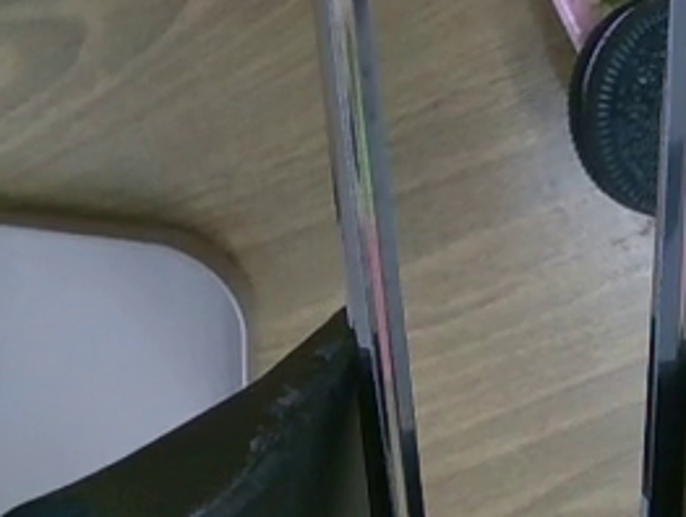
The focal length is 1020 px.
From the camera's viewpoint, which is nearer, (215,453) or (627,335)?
(215,453)

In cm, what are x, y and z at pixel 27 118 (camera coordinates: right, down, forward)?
(-7.0, -3.2, 24.5)

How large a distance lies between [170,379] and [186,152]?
0.187 ft

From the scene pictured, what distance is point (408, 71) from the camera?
0.226m

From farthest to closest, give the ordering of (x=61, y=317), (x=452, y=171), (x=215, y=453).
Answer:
(x=61, y=317) > (x=452, y=171) > (x=215, y=453)

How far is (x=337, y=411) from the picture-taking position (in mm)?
117

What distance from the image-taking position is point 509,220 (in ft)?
0.781

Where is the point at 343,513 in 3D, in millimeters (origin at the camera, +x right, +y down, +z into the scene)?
(0, 29, 121)

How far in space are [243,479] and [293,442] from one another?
0.010m

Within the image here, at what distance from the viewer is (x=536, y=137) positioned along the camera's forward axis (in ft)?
0.749

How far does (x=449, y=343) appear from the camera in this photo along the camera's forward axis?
0.835ft

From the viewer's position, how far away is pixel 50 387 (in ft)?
0.885

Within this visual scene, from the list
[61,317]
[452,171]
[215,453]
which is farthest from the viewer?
[61,317]

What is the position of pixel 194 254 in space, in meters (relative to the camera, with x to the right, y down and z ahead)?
(-0.033, -0.001, 0.245)

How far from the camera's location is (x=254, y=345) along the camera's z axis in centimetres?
26.3

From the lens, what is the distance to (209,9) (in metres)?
0.227

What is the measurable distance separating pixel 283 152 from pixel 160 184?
1.18 inches

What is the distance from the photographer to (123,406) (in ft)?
0.880

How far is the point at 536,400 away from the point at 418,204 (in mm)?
61

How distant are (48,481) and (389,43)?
147 millimetres

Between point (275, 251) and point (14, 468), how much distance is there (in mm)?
93

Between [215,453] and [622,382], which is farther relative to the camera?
[622,382]
